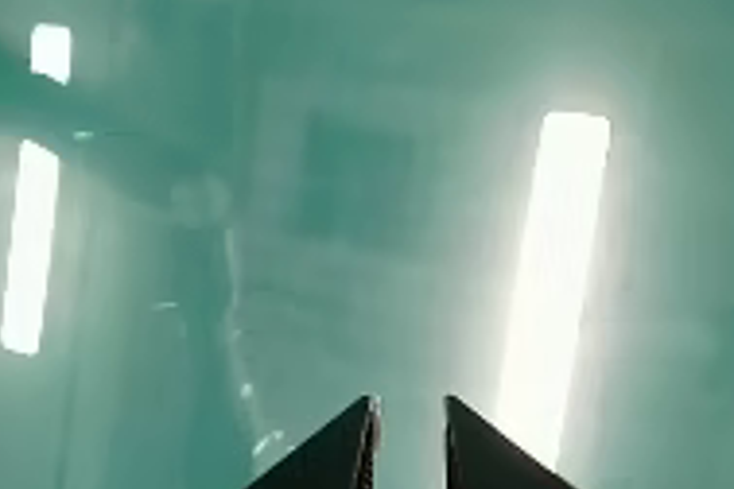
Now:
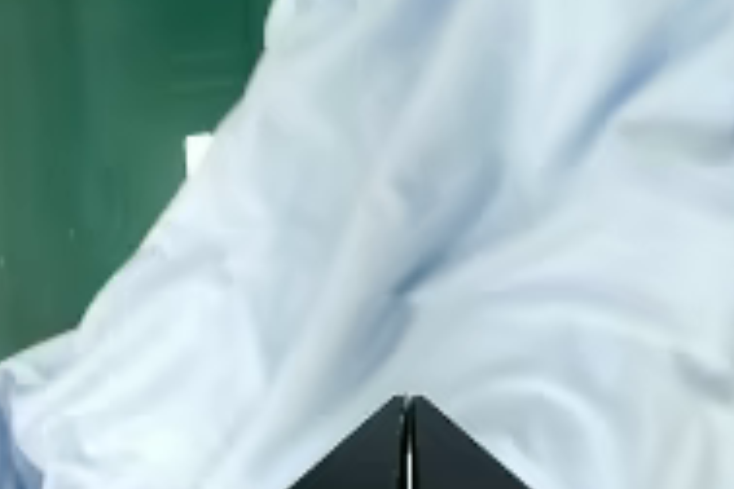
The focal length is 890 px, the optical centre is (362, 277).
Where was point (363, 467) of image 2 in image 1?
on the gripper
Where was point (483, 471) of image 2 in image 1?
on the gripper
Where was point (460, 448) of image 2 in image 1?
on the gripper
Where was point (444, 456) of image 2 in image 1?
on the gripper
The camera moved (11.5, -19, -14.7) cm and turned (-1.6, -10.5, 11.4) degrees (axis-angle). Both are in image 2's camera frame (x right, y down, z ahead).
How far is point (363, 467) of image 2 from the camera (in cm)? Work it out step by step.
Match in image 1: it moves with the camera, so can't triangulate
Depth by eye ≈ 13.1 cm
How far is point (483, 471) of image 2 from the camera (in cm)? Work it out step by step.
Match in image 1: it moves with the camera, so can't triangulate
Depth by eye ≈ 12.9 cm
